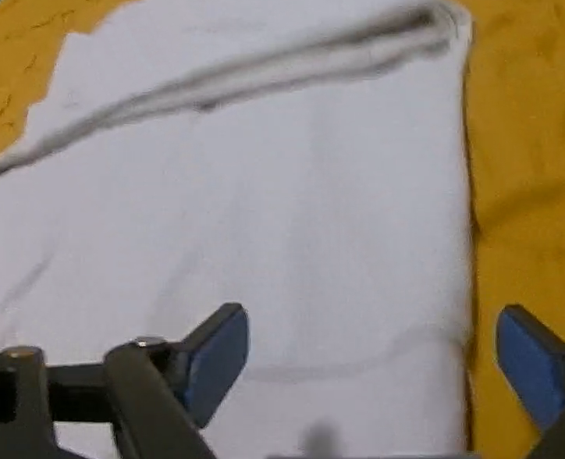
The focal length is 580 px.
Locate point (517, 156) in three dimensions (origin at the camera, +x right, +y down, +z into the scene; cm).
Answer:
(10.9, -3.3, 25.2)

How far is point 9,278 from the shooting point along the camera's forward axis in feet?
1.233

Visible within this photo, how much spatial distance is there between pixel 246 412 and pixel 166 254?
12.4 centimetres

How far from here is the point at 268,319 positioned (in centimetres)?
25.0

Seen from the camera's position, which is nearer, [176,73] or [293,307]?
[293,307]

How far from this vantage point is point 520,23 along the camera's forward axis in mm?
352

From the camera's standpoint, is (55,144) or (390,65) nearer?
(390,65)

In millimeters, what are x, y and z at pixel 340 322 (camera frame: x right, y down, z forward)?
(23, 38, 231)

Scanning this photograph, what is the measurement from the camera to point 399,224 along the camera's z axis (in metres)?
0.254

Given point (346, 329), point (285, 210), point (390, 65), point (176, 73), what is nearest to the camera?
point (346, 329)

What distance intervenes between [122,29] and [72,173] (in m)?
0.285

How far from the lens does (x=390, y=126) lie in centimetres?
31.6

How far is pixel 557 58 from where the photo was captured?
30.5 cm

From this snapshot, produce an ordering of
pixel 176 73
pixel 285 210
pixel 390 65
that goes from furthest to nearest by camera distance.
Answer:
pixel 176 73 → pixel 390 65 → pixel 285 210

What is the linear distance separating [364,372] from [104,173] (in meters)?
0.294

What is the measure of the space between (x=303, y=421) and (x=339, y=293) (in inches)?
2.32

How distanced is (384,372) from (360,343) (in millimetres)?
18

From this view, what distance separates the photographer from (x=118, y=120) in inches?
19.37

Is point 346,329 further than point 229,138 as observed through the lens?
No

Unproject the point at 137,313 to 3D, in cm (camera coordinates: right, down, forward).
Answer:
(-7.5, 4.4, 29.2)

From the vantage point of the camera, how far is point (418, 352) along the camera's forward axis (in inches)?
8.06

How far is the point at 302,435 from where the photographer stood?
0.203 metres

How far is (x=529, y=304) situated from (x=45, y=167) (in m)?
0.433
